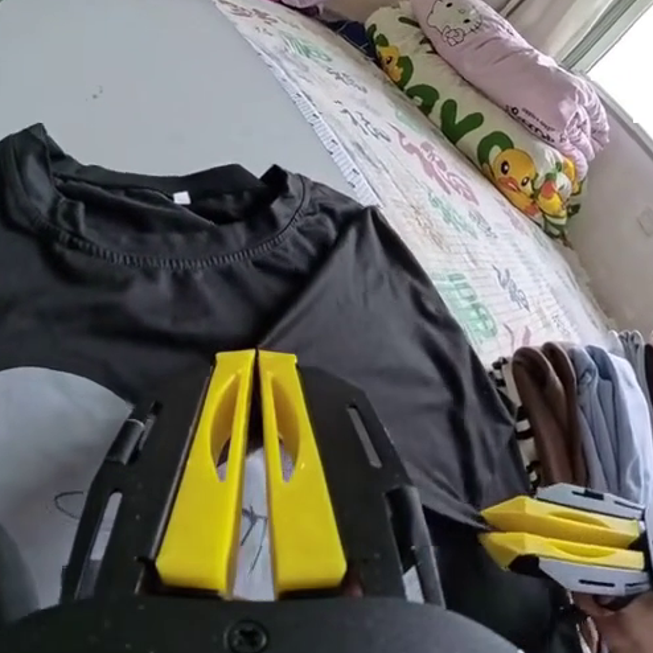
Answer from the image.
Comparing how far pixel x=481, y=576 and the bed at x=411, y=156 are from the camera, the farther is the bed at x=411, y=156.
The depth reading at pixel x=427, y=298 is 14.1 inches.
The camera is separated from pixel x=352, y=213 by 14.1 inches.
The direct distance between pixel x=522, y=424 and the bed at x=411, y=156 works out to 22.1 inches.
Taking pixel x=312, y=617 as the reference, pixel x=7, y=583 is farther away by 1.7 inches.
